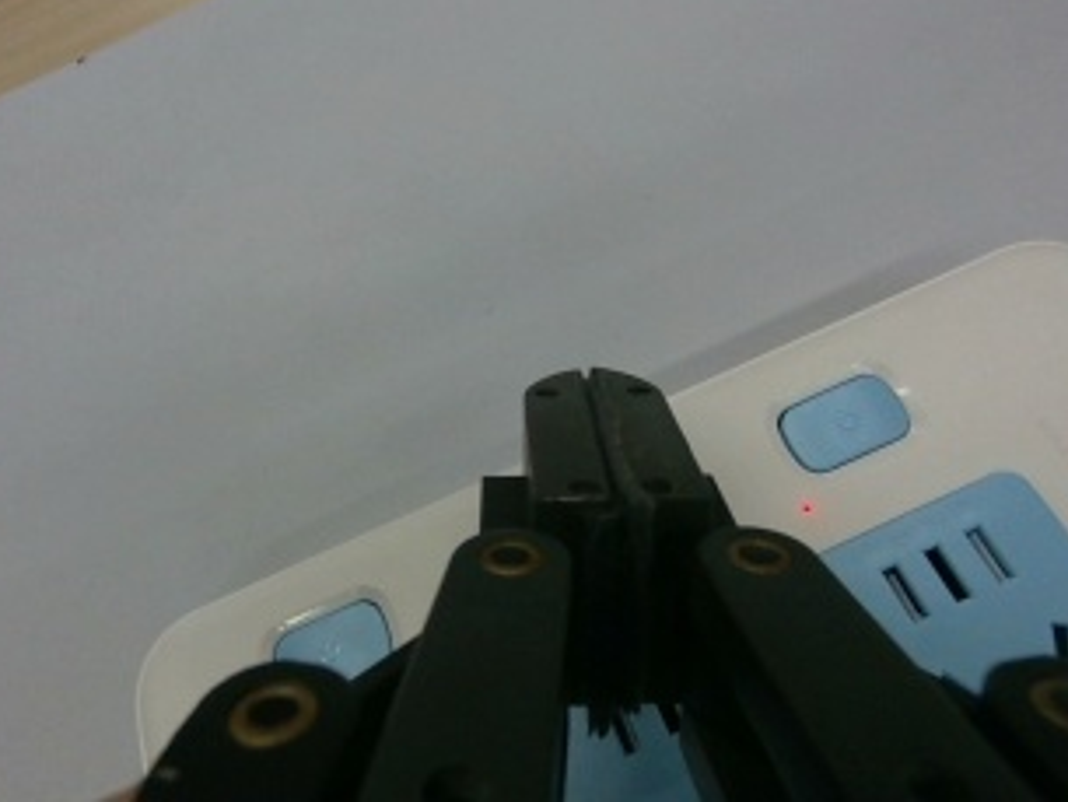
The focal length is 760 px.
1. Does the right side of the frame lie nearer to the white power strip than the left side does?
yes
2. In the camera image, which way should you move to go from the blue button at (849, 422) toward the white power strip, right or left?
right
